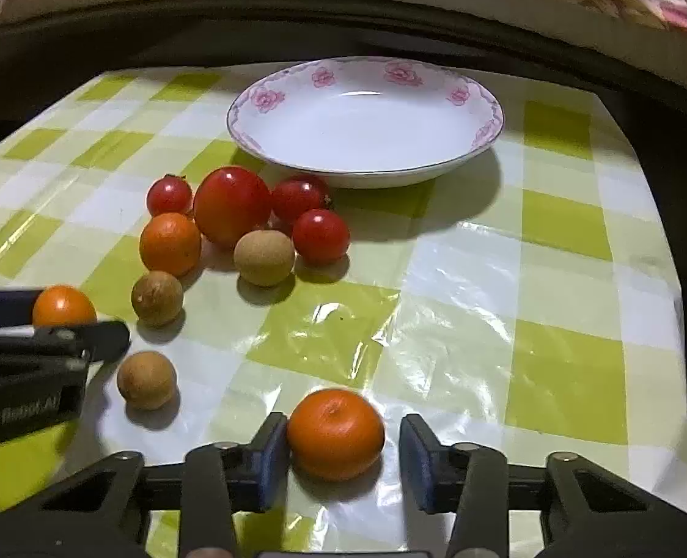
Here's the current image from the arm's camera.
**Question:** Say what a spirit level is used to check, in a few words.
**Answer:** Whether a surface is level

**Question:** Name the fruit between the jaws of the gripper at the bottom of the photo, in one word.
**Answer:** Mandarin

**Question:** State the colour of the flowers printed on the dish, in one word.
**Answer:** Pink

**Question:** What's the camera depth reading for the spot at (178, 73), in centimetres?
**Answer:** About 41.7 cm

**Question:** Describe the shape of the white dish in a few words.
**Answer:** Round and shallow

